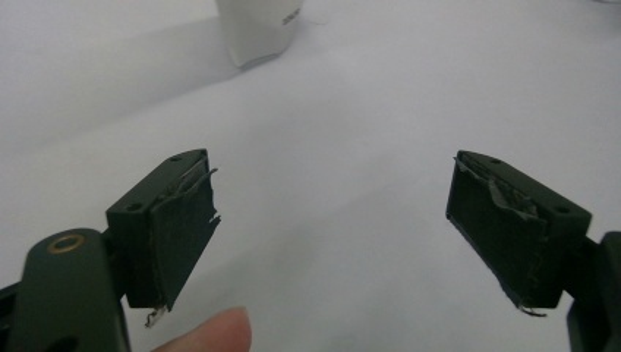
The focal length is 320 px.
Depth-wise, how much farther is point (585, 189) than point (380, 317) (m)? Just the number. Answer: 0.045
Give me the difference in range between point (604, 144) and point (32, 147), the first being farther. Use m. Just the number. Answer: 0.043
Depth to point (16, 157), please. Use m. Just the number. Answer: 0.147
What's the z-distance of point (258, 156) from the camera (m)? Just the number. Answer: 0.162
